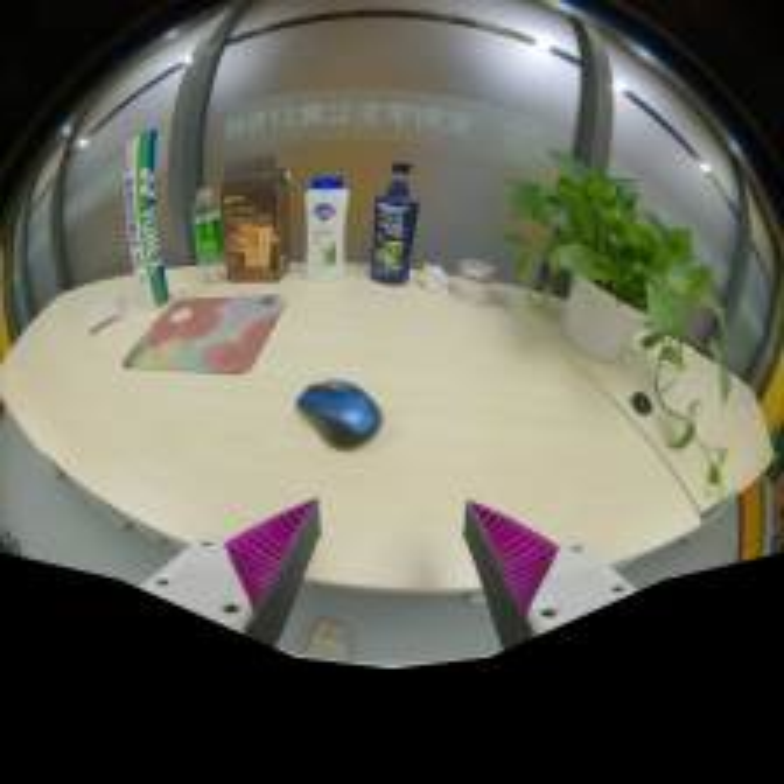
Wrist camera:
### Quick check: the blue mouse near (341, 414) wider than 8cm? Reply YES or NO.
NO.

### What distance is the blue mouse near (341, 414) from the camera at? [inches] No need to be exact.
About 11in.

